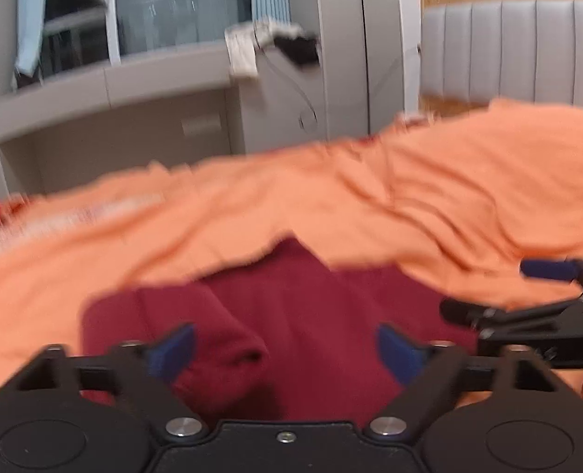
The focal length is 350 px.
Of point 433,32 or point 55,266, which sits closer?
point 55,266

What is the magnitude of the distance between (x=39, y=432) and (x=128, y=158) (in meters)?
2.357

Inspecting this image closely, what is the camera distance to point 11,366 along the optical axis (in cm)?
25.9

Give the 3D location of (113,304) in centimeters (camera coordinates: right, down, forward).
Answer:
(-15.0, 5.7, 26.2)

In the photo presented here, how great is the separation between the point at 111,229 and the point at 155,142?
5.898 feet

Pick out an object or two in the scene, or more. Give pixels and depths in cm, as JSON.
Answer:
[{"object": "orange bedsheet", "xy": [446, 201], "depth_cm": 46.9}, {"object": "dark red garment", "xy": [306, 308], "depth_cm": 31.8}]

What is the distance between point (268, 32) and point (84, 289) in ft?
5.679

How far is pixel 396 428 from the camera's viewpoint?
0.060 meters

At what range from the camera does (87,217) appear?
716 mm

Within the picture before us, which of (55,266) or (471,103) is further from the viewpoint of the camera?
(471,103)

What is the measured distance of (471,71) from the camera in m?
1.127

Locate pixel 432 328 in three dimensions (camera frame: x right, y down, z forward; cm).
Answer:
(12.4, 8.1, 28.2)

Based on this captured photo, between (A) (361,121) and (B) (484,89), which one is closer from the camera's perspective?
(B) (484,89)

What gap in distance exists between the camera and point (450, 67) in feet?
4.030

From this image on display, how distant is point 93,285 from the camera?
394mm

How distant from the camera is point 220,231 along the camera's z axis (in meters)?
0.505

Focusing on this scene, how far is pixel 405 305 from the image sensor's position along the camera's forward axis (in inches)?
12.36

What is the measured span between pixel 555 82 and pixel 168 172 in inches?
53.83
